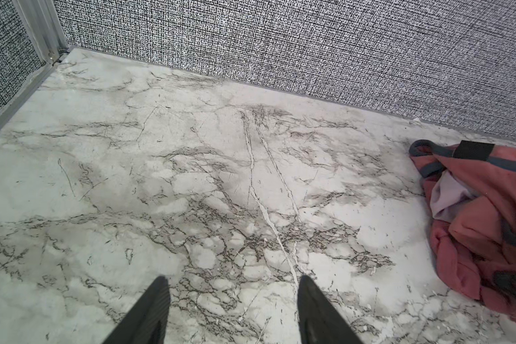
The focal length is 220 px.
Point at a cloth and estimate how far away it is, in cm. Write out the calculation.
Pixel: (491, 252)
Opposite edges: (476, 143), (476, 299)
Span in pixels = 299 - 143 = 156 px
True span ~ 23.5 cm
Depth = focal length * true span / span in pixels = 220 * 23.5 / 156 = 33.1 cm
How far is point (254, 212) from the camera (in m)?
0.306
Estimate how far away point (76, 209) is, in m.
0.263
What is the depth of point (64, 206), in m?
0.262
